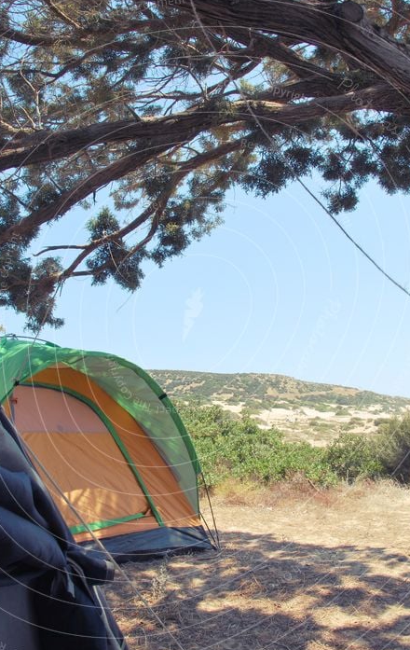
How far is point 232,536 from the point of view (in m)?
6.11

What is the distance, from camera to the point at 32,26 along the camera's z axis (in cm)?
450

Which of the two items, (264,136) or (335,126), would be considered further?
(335,126)

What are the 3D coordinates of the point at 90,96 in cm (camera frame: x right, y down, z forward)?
(-90, -180, 469)

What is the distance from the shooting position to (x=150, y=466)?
5.87m

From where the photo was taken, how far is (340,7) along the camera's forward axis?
9.52ft

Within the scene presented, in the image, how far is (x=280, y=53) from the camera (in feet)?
11.5

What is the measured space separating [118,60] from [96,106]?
0.40 meters

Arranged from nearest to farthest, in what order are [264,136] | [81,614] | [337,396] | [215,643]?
1. [81,614]
2. [215,643]
3. [264,136]
4. [337,396]

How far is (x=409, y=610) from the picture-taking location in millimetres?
3846

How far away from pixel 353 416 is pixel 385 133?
23.8 feet

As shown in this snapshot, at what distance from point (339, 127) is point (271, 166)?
32.8 inches

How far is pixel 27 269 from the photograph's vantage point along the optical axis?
14.9ft

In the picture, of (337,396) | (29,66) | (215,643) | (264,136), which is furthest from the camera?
(337,396)

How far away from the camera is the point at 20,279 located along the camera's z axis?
14.8ft

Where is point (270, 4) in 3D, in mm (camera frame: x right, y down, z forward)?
(314, -1533, 2883)

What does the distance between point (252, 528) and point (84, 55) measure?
16.3 feet

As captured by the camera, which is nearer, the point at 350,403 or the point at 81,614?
the point at 81,614

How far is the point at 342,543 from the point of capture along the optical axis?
5.72 metres

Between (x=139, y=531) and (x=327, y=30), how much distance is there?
14.4 feet

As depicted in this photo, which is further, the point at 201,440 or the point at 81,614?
the point at 201,440

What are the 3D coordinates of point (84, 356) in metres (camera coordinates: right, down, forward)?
(-1.12, 0.29, 5.47)

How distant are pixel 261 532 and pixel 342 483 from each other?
260cm
